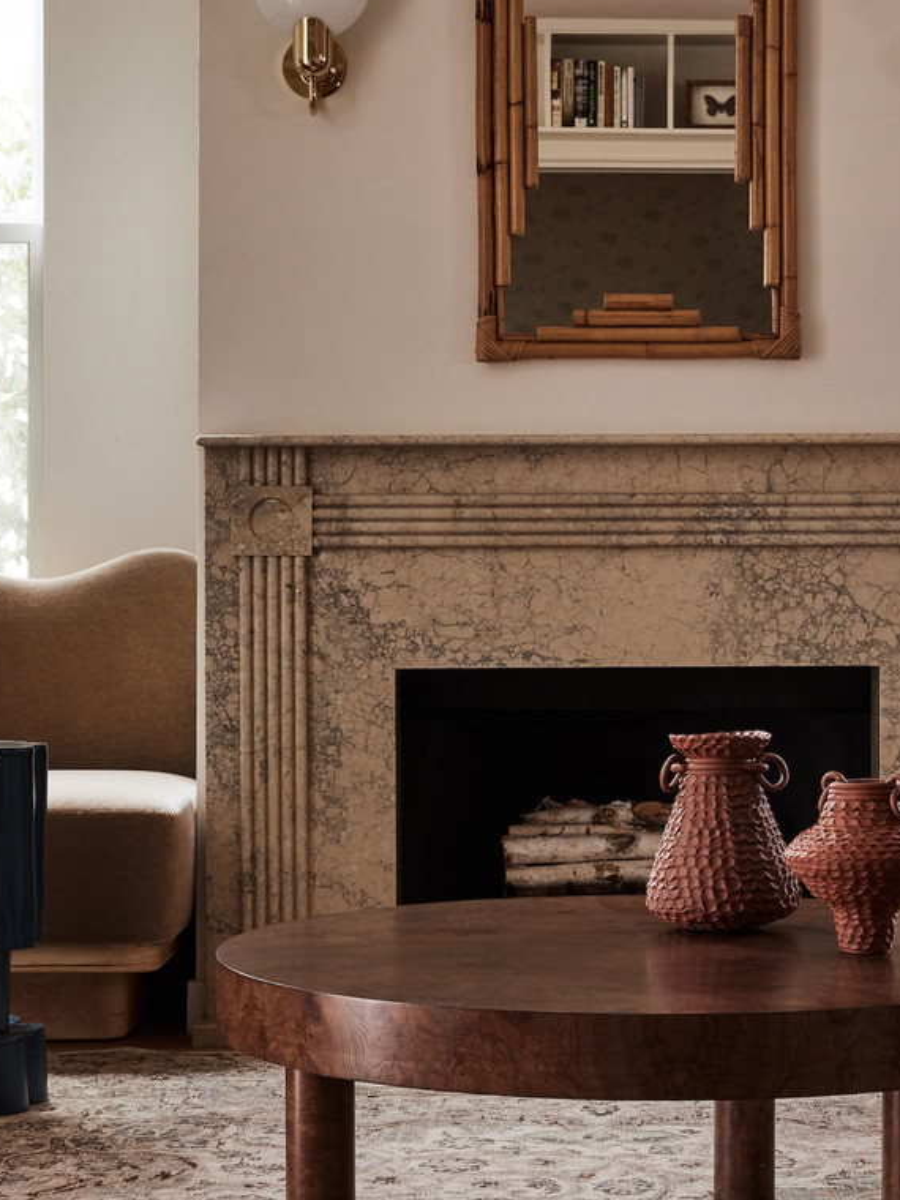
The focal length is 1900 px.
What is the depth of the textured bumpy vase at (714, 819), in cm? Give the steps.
Endpoints: (722, 732), (722, 931)
Physical size ≈ 24.7 cm
Size in the image = 931 - 732 = 199 px
Distance = focal length × physical size / size in the image = 1900 × 24.7 / 199 = 235.8 cm
